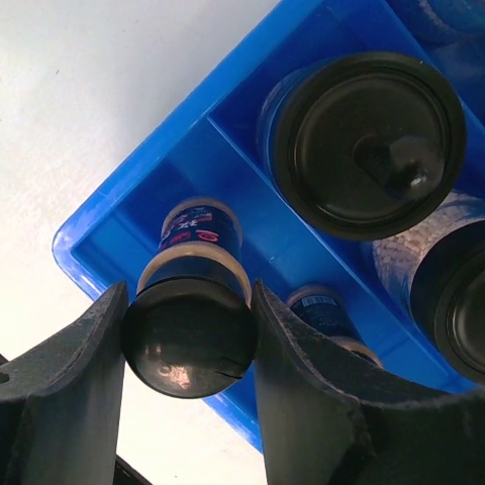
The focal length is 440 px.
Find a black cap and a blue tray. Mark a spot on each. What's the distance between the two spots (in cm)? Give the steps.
Black cap: at (354, 138), depth ≈ 14.0 cm
Blue tray: at (196, 159), depth ≈ 25.4 cm
Offset across the image ≈ 5.3 cm
Depth offset = 25.4 - 14.0 = 11.4 cm
Straight-line distance = sqrt(offset across the image^2 + depth offset^2) = sqrt(5.3^2 + 11.4^2) = 12.6 cm
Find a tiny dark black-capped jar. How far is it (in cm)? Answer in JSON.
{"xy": [190, 330], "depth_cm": 12.2}
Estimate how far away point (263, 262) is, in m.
0.272
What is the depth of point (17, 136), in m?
0.265
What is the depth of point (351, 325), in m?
0.229
